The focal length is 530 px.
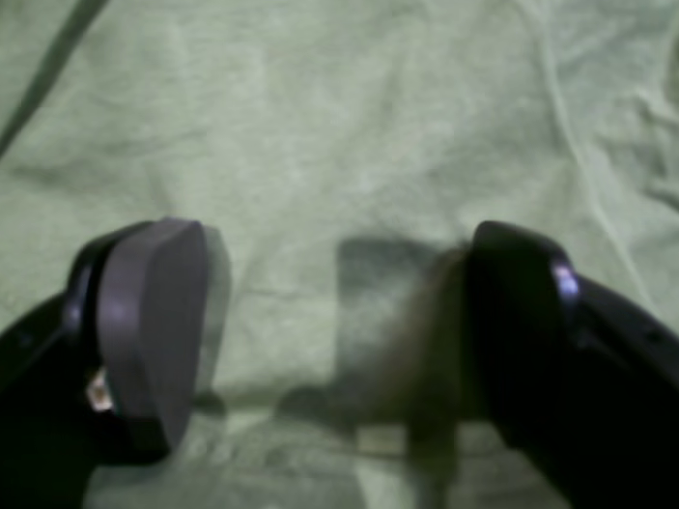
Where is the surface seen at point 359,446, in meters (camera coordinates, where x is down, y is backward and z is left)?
(0.041, -0.111, -0.004)

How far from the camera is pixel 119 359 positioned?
7.6 centimetres

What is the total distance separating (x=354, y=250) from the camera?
0.371 ft

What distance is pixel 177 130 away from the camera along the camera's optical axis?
4.68 inches

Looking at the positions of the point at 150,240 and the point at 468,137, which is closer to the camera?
the point at 150,240

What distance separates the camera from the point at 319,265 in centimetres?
11.4

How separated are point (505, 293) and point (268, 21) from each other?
3.13 inches

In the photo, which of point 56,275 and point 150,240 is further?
point 56,275

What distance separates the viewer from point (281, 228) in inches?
4.56

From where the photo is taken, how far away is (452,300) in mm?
113

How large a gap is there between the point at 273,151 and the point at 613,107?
76 mm

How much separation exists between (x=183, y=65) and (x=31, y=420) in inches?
3.26

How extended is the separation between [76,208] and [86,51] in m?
0.035

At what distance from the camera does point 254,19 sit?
121mm

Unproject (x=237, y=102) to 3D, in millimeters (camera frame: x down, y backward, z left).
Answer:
(-34, -120, 23)

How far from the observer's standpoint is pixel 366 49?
0.398ft

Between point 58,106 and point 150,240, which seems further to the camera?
point 58,106

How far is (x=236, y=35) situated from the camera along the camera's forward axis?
121mm

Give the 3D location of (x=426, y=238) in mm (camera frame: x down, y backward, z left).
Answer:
(-3, -113, -18)

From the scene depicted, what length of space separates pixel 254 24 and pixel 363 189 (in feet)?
0.150

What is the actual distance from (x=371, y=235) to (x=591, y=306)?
48mm
